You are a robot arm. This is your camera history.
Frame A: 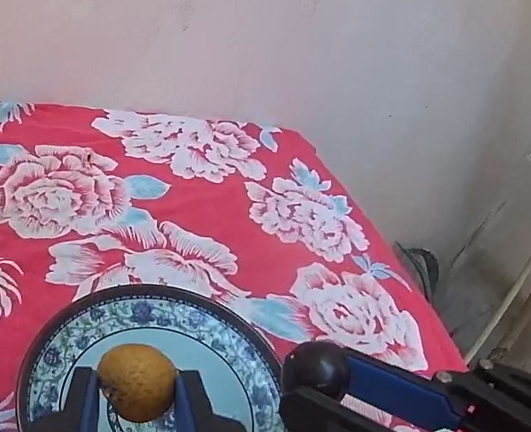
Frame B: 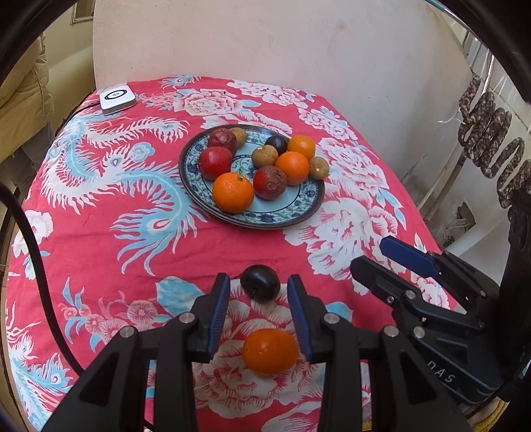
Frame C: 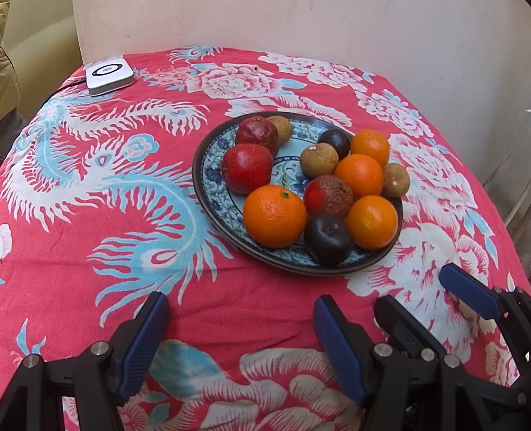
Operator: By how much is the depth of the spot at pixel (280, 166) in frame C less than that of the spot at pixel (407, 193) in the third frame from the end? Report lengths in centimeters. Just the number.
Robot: 59.8
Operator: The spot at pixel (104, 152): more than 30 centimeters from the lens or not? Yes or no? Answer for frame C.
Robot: No.
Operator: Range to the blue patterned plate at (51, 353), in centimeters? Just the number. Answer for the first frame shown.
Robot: 18.6
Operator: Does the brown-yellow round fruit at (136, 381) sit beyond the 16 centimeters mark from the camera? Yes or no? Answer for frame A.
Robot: No.
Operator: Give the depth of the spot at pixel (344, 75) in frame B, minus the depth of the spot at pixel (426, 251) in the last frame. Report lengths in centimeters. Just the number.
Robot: 21.9
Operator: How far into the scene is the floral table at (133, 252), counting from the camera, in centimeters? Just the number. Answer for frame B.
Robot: 13.4
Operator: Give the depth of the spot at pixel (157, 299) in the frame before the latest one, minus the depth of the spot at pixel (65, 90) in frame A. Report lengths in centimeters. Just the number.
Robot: -24.6
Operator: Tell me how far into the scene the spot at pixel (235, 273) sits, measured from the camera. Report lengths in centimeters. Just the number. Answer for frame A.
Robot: 30.7
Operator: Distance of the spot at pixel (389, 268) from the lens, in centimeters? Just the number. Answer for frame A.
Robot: 40.7
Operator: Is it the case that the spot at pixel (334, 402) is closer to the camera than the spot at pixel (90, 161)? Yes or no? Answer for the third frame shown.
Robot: Yes.
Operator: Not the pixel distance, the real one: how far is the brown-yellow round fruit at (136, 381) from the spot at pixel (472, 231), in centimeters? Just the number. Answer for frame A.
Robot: 113.1
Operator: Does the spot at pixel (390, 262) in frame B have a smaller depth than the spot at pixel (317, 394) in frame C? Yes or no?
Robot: No.
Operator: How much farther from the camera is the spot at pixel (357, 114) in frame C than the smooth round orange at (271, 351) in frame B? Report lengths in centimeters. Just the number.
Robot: 18.1
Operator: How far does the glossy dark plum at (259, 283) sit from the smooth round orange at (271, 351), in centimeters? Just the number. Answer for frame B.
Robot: 4.5
